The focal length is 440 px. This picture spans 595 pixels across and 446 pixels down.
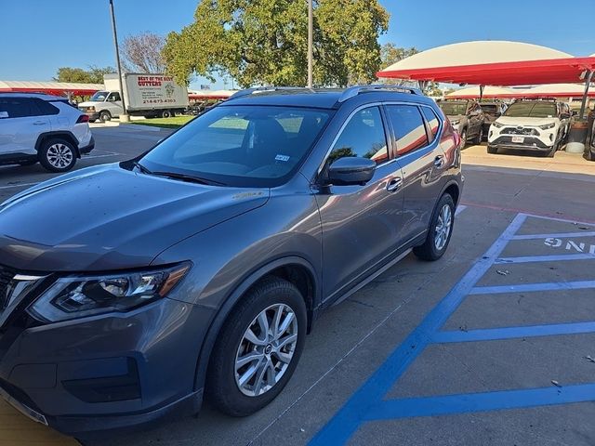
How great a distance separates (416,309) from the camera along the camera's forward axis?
3.74 m

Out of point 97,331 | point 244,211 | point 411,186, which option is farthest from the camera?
point 411,186

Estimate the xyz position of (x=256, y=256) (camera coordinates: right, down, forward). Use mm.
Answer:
(-206, 169, 2174)

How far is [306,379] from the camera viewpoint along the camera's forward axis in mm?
2803

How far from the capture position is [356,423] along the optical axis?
2.45 m

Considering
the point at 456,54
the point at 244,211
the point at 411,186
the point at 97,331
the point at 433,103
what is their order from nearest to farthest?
the point at 97,331
the point at 244,211
the point at 411,186
the point at 433,103
the point at 456,54

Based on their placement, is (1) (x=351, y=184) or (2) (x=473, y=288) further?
(2) (x=473, y=288)

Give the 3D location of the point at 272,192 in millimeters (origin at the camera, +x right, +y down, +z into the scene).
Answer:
(-140, -172, 2492)

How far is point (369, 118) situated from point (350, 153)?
0.48m

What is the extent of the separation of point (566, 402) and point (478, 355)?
1.94ft

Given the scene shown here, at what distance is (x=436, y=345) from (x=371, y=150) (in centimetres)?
152

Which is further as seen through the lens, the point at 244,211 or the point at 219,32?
the point at 219,32

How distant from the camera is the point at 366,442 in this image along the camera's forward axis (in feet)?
7.59

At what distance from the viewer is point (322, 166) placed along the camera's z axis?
279 cm

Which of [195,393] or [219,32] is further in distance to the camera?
[219,32]

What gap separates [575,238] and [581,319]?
2.55 m

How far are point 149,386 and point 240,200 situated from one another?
3.31 feet

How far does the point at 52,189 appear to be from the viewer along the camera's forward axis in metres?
2.76

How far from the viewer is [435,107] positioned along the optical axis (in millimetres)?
4715

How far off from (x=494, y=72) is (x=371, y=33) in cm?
1245

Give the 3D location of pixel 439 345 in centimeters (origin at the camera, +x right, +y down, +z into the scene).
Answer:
(104, 90, 321)

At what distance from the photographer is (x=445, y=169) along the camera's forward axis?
4.54 m

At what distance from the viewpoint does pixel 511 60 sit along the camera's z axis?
1864 centimetres
